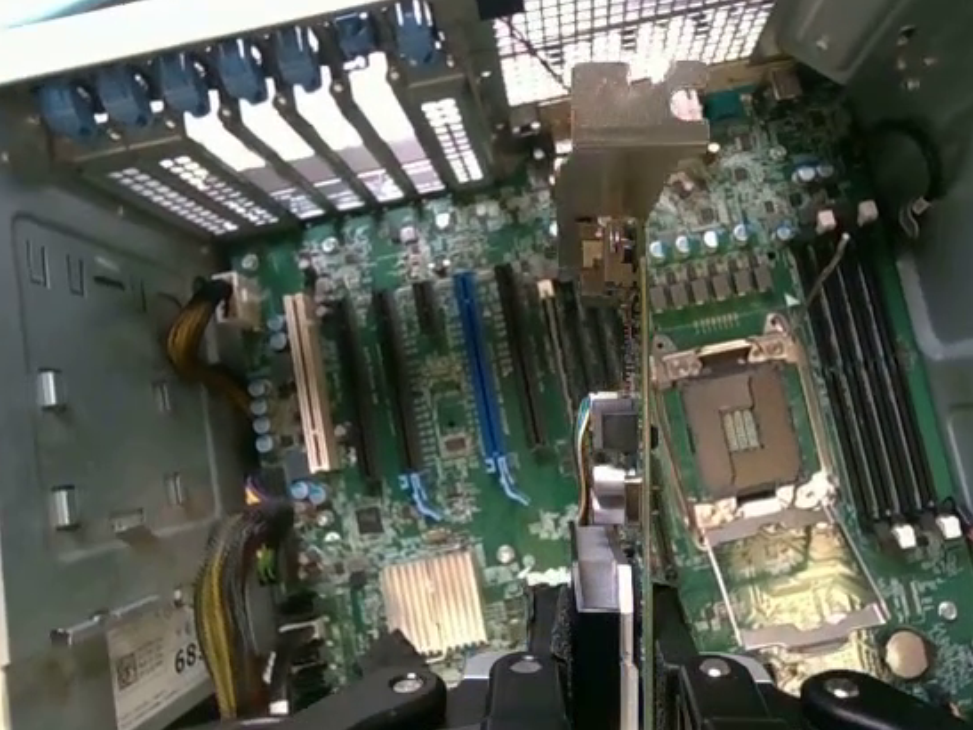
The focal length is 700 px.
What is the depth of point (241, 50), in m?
0.231
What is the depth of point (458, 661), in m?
0.322
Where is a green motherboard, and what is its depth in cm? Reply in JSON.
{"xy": [452, 488], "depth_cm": 33.6}
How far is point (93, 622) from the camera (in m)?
0.221
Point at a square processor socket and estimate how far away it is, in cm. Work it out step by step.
Pixel: (737, 413)
Edge pixels: (729, 374), (756, 494)
Size in pixels = sqrt((756 - 729)^2 + (494 - 374)^2) = 123 px
True size: about 5.7 cm
Depth = focal length * true size / size in pixels = 700 * 5.7 / 123 = 32.4 cm
